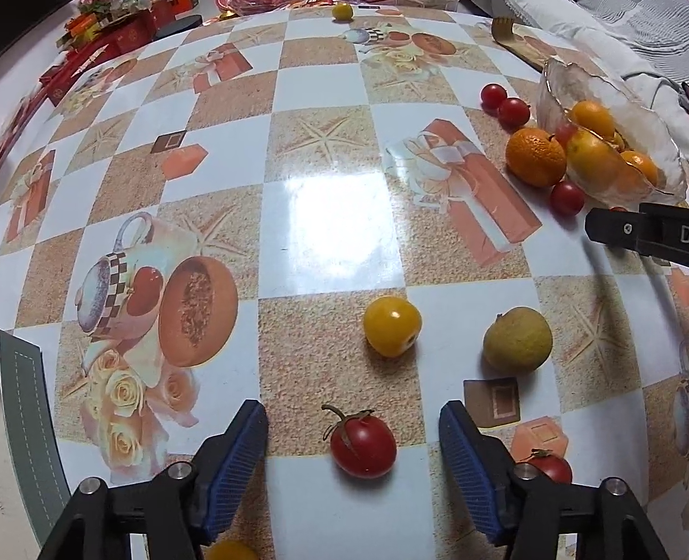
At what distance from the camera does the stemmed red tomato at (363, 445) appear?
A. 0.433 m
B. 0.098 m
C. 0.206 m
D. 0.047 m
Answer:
B
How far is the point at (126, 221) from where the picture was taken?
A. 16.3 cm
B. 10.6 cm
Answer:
A
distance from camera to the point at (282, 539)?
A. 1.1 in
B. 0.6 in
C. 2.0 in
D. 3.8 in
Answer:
D
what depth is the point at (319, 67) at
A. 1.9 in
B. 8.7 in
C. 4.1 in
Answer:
B
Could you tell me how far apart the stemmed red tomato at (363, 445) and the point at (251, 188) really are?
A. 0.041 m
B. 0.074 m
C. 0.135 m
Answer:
C
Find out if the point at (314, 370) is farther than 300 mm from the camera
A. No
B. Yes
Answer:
A
